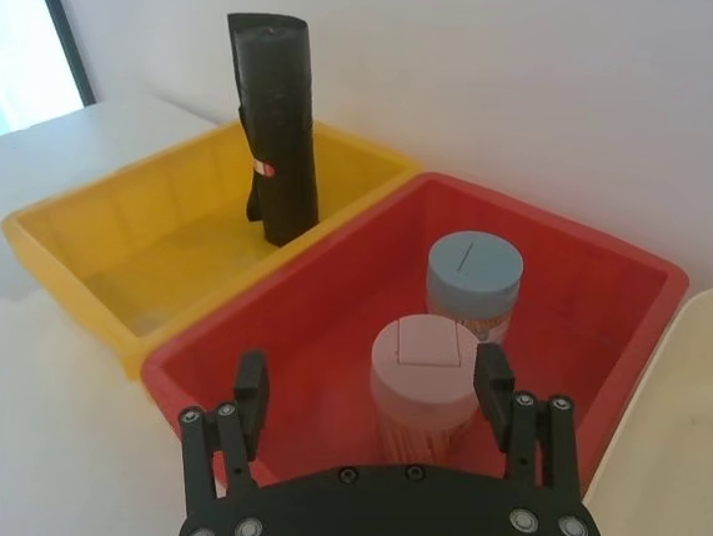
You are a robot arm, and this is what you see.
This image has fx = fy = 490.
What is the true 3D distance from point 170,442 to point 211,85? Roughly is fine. about 434 mm
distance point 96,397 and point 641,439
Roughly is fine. about 316 mm
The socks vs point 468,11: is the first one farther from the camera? I can't tell, because I don't see any socks.
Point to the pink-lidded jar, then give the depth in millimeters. 426,359, 207 mm
